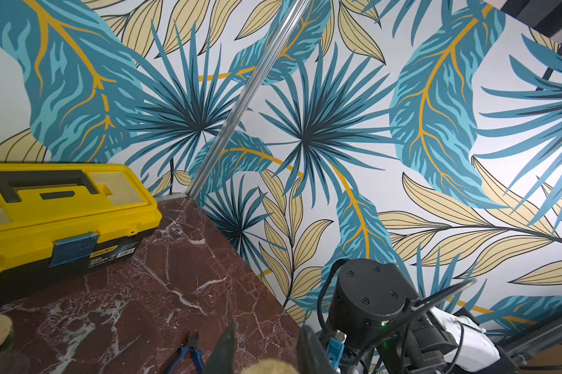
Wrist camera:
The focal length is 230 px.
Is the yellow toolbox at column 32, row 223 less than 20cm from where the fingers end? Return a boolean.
False
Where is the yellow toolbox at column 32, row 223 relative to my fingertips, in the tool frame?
Left: 35.5cm, down: 9.4cm, forward: 23.8cm
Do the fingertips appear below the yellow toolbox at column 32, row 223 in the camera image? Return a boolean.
True
